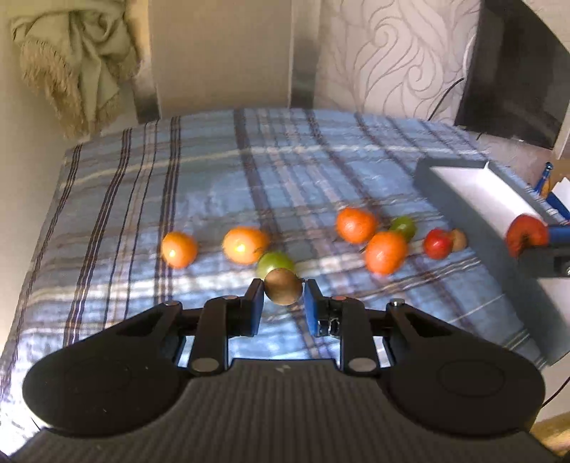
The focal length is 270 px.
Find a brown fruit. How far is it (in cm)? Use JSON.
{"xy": [284, 286], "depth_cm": 14.2}
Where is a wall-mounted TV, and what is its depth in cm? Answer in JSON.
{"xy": [499, 110], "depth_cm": 61.2}
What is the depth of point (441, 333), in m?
0.069
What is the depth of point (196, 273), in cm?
22.0
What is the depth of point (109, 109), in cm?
38.2
